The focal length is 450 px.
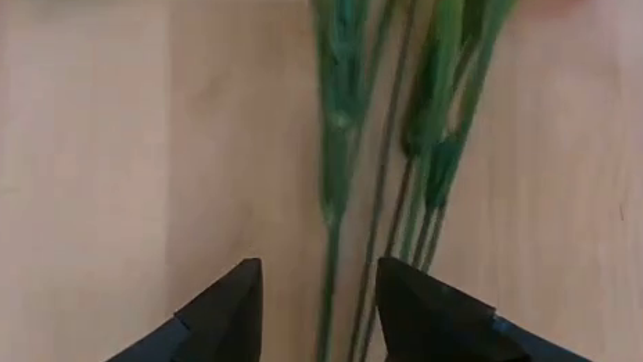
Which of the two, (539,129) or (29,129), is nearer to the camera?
(29,129)

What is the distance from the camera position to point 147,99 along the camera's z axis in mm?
122

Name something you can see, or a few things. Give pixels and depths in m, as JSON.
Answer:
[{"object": "stems", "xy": [331, 257], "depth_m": 0.124}]

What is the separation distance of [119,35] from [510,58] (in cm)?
11.5

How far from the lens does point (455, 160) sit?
135 mm

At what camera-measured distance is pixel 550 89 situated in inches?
5.68

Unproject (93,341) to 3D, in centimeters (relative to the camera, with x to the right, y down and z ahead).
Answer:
(-5.9, 4.2, 10.9)

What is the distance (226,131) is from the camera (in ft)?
0.408

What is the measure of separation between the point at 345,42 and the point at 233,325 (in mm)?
92

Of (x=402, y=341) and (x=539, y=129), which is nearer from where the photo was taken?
(x=402, y=341)

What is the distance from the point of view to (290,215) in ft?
0.405

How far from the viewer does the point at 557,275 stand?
0.442 feet

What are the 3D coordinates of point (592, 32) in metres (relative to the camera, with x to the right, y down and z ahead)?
(0.084, -0.046, 0.150)

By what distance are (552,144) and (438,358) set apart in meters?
0.091

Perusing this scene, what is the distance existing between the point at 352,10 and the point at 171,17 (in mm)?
53

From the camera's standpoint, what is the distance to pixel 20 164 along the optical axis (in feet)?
0.370

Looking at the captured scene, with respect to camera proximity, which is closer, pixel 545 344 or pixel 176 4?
pixel 545 344

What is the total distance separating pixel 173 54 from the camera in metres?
0.125
